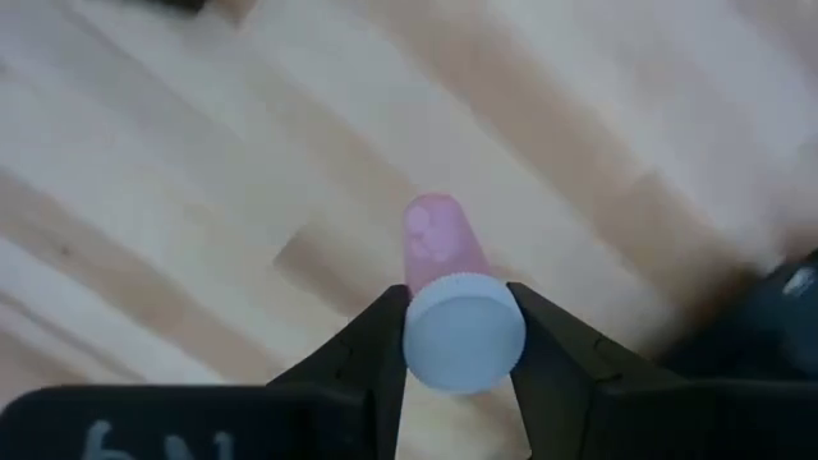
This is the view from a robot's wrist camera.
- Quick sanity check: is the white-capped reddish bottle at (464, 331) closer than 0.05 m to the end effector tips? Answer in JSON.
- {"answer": true}
